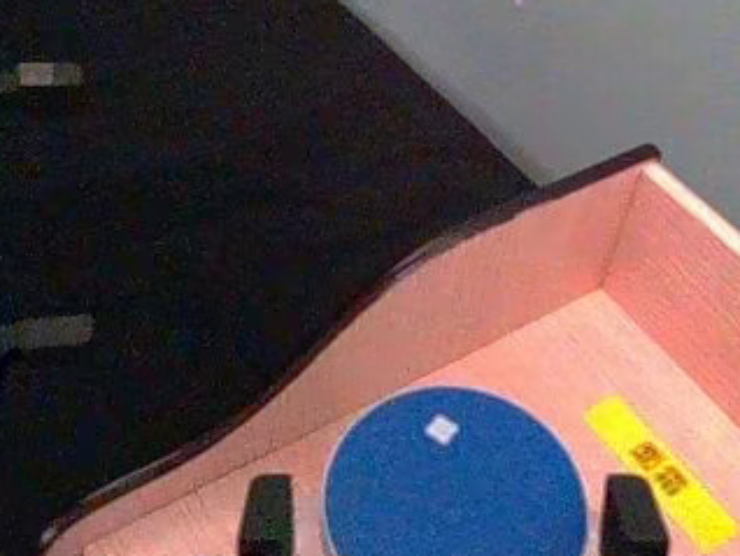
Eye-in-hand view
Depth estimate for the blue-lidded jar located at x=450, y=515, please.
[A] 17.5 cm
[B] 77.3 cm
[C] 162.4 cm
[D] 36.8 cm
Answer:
A
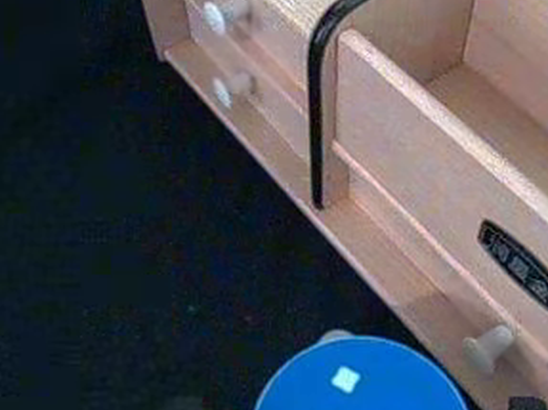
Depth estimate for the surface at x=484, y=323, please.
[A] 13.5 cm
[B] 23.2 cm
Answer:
B
